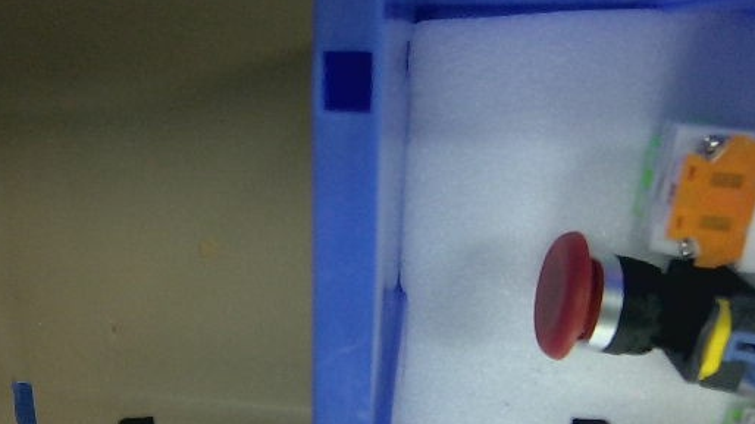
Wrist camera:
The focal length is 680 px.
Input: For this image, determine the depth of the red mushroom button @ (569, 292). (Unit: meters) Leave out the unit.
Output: 0.192
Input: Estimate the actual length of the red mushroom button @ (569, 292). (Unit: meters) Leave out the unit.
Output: 0.037
